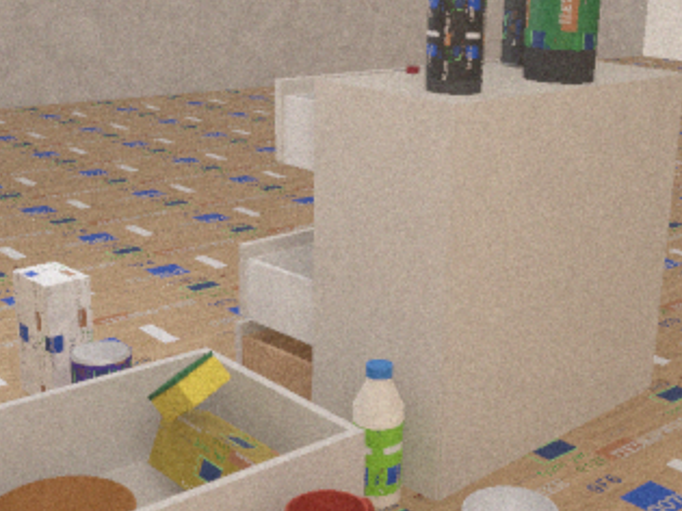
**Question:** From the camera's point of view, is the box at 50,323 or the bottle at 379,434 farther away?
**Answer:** the box

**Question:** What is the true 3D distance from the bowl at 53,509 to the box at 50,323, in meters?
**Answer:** 0.31 meters

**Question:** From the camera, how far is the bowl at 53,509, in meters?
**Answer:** 1.18 meters

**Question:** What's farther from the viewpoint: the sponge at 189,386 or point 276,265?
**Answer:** point 276,265

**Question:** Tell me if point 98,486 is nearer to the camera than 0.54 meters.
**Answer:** no

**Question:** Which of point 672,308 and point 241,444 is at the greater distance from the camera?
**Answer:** point 672,308

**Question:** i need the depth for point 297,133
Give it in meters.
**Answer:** 1.29 meters

